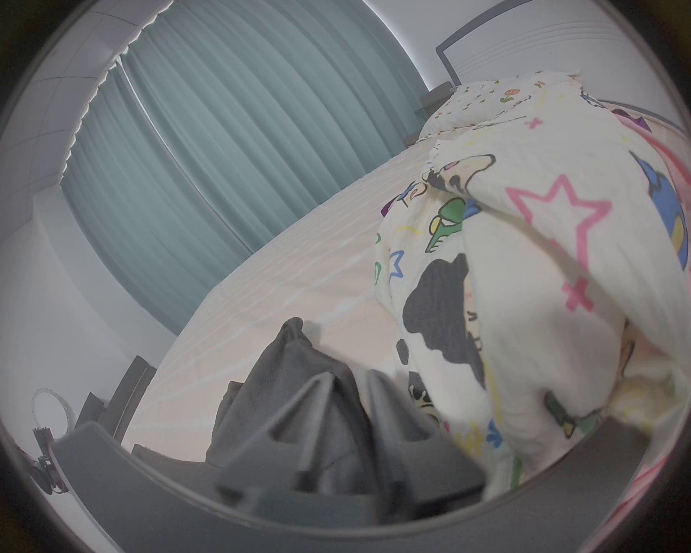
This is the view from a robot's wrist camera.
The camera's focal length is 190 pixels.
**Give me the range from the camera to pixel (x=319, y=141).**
Depth: 40.4 inches.

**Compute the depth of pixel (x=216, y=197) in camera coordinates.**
I'd say 43.3 inches.

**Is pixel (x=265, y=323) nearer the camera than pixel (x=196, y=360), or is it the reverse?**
Pixel (x=265, y=323) is closer.

